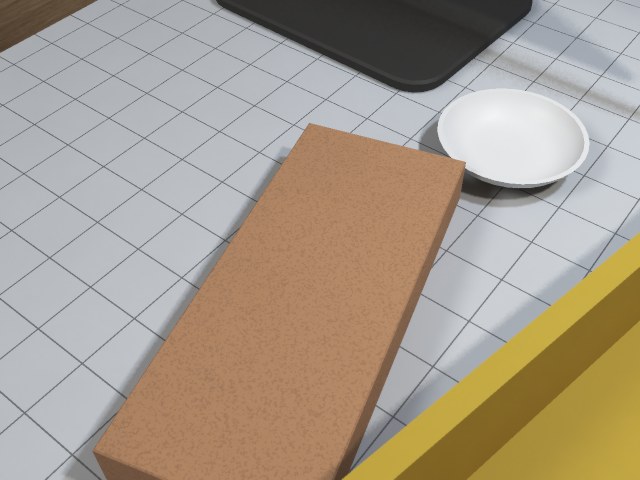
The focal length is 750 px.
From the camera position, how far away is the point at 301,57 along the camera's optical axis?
559 mm

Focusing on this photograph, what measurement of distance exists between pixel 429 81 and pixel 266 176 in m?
0.141

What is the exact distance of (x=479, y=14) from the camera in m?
0.577

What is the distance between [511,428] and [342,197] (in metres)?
0.153

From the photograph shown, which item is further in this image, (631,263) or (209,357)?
(209,357)

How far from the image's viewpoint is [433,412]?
27.3 centimetres

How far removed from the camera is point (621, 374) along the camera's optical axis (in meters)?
0.366

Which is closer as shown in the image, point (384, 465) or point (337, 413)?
point (384, 465)

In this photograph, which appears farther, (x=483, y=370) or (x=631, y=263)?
(x=631, y=263)

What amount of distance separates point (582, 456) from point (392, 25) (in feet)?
1.163

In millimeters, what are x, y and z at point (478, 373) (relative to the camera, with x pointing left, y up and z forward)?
(-60, -51, 284)

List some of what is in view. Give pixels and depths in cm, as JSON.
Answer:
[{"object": "bowl", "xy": [513, 137], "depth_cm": 48.7}]

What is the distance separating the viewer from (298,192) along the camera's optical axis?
1.364 ft

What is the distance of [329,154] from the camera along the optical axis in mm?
437

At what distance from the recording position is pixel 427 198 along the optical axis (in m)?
0.411

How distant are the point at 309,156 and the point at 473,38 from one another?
0.197m

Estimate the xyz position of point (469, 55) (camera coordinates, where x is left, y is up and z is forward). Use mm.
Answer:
(-109, 134, 543)

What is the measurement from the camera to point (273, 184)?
42.0cm
